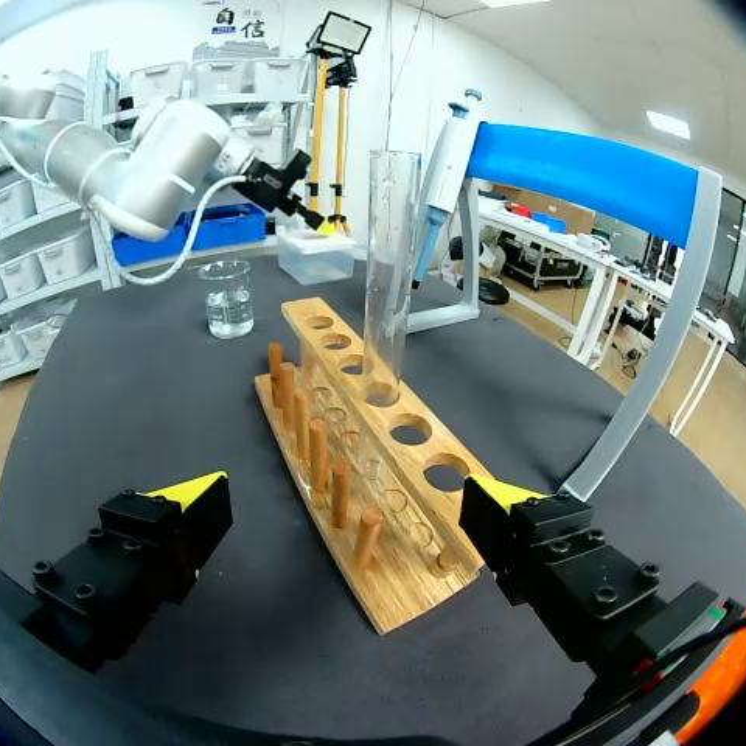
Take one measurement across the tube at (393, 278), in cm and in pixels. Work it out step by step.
Real size ≈ 1.8 cm
Opposite edges: (367, 278), (409, 279)
Size in pixels = √((409 - 367)² + (279 - 278)²) = 42 px
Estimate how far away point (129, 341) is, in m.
0.375
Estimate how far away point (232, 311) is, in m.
0.367
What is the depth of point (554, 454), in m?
0.244
